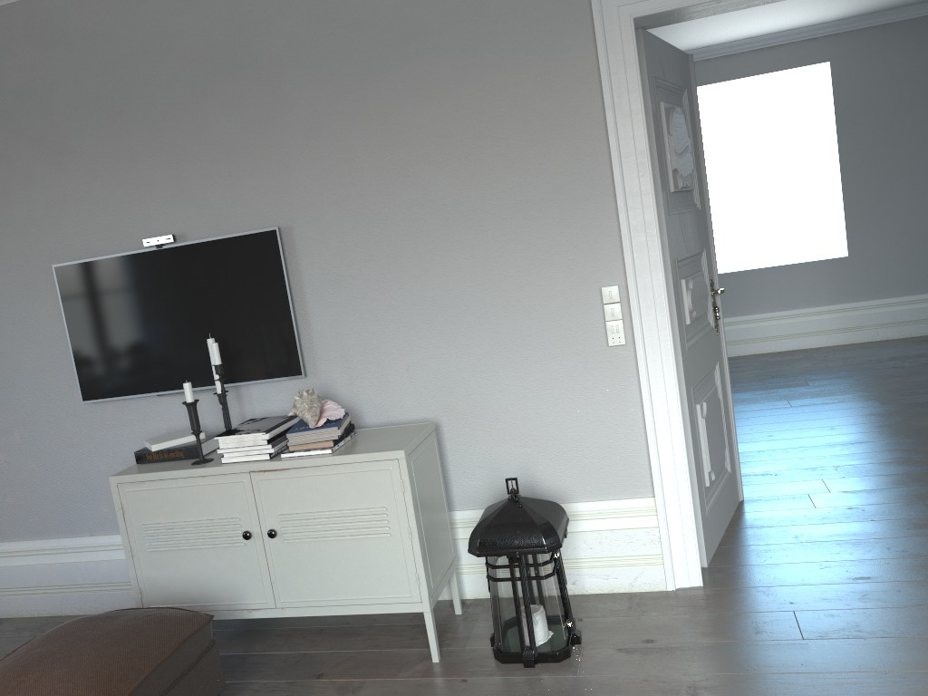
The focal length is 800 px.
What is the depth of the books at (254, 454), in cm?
297.7
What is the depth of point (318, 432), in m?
2.90
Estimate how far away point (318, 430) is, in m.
2.90
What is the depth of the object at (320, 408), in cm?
290.2
